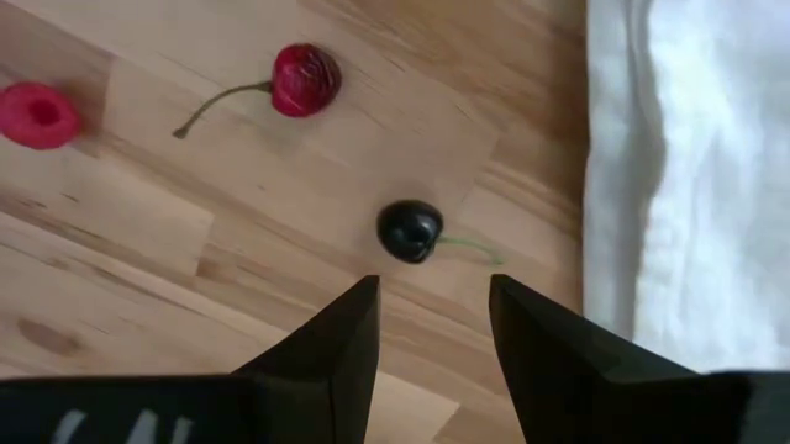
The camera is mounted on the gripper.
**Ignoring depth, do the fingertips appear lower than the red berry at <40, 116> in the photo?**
Yes.

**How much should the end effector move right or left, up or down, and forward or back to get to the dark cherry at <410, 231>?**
0.008 m left, then 0.002 m up, then 0.038 m forward.

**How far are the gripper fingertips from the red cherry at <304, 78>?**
0.079 m.

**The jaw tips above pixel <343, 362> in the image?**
Yes.

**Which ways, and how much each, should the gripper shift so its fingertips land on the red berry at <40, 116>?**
0.135 m left, then 0.042 m up, then 0.044 m forward.

